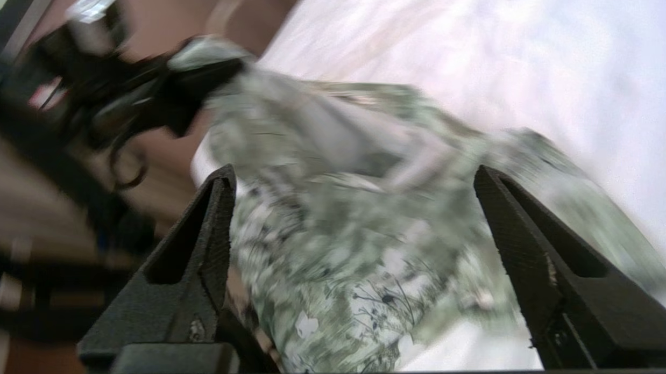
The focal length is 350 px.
Input: Where along the depth axis is pixel (x=544, y=73), counting from the camera? (in m) Digits only.
Output: 0.420
Input: I want the depth gap: how far behind pixel (x=195, y=49) is pixel (x=513, y=123)? (in m) Digits only.
Output: 0.091
Input: Could you check which is nearer to the camera, pixel (x=481, y=120) or pixel (x=252, y=310)?
Output: pixel (x=481, y=120)
Input: Do you think pixel (x=79, y=174) or pixel (x=463, y=360) is closer to the camera?
Output: pixel (x=463, y=360)
Input: how far away is pixel (x=252, y=310) from pixel (x=544, y=73)
(in m) Digits only.
Output: 0.591
Input: Find the distance between pixel (x=463, y=360) and pixel (x=513, y=123). (in m) Digits only.
Output: 0.276
Input: Estimate, in the real 3D scene, the distance from pixel (x=481, y=120) to pixel (x=195, y=49). (in m) Digits only.
Output: 0.346
